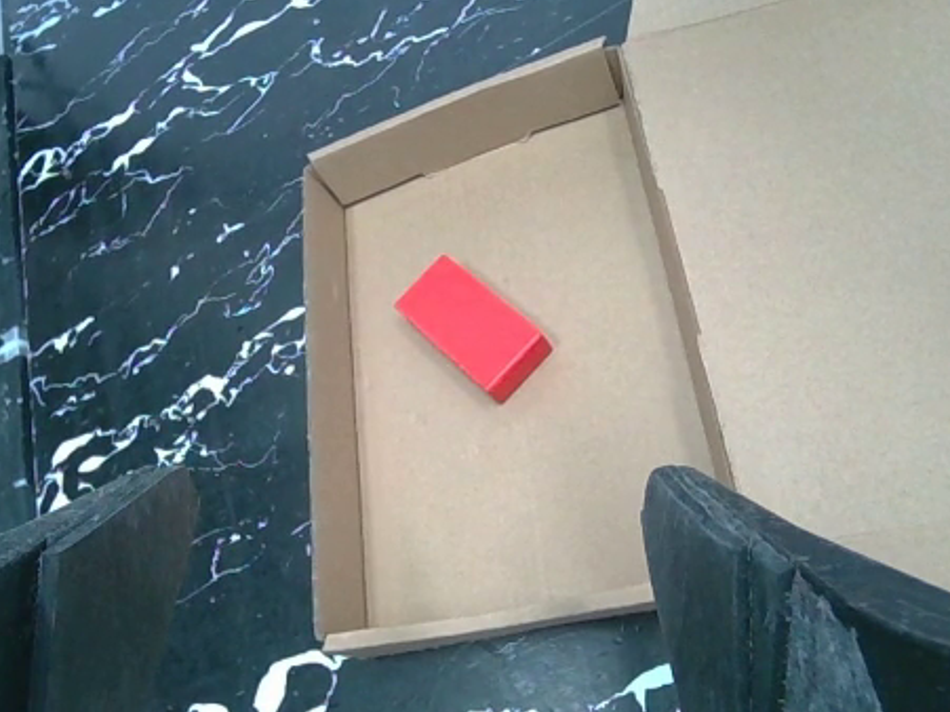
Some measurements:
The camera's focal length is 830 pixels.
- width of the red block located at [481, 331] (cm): 2.9
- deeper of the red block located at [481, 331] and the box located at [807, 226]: red block
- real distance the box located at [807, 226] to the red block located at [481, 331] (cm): 11.4
